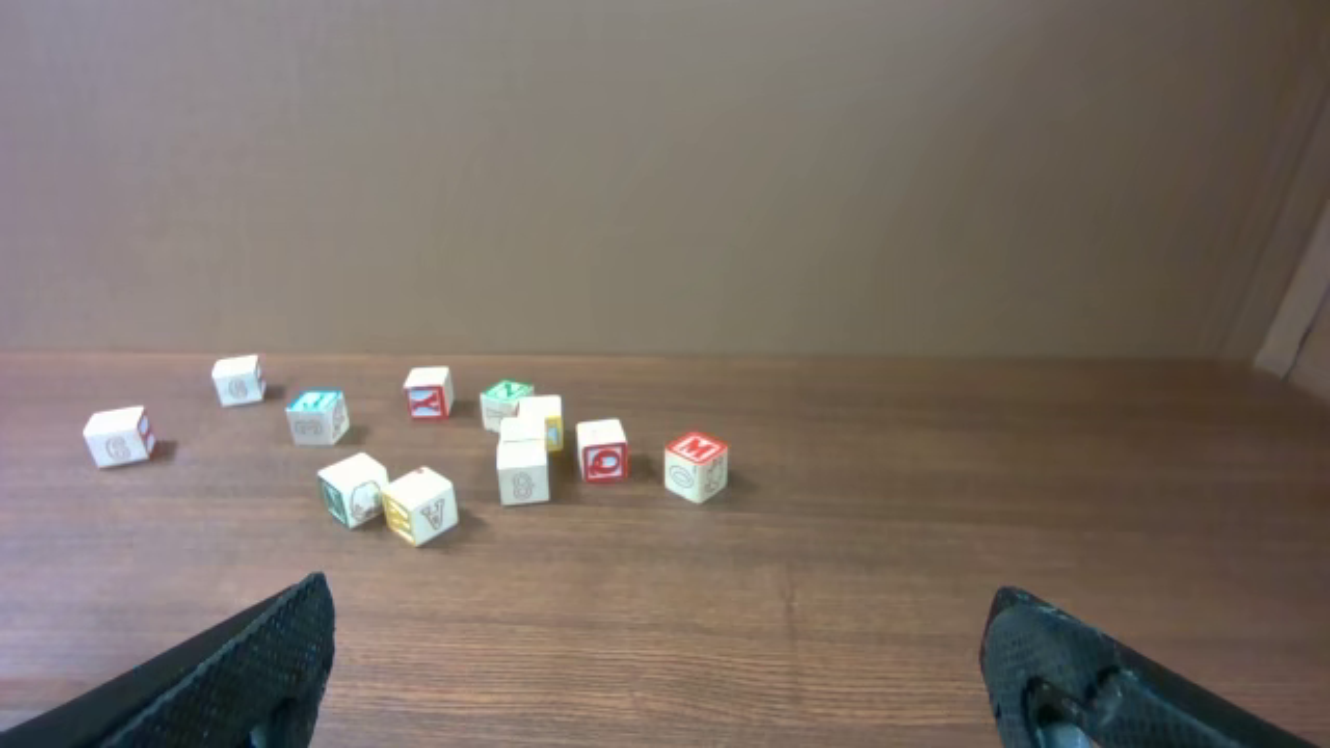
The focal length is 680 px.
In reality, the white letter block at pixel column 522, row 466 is 3.0 centimeters wide.
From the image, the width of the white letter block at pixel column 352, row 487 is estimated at 4.0 centimeters.
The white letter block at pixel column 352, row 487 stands 3.0 centimeters high.
